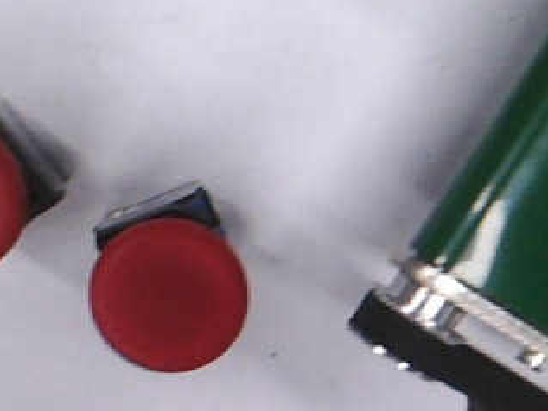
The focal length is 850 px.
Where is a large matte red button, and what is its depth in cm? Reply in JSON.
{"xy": [168, 284], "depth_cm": 19.8}
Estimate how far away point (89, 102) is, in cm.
26.0
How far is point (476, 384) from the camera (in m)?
0.218
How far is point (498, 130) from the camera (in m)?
0.208
